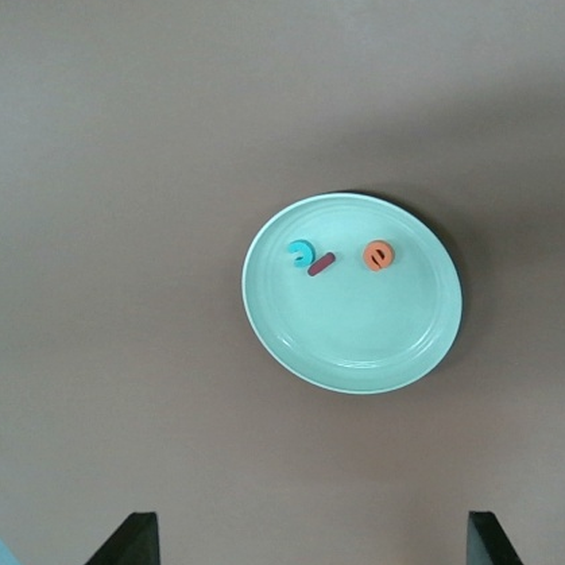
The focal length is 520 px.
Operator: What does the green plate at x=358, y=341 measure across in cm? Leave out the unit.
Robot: 19.7
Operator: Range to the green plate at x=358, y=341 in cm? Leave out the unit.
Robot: 50.7
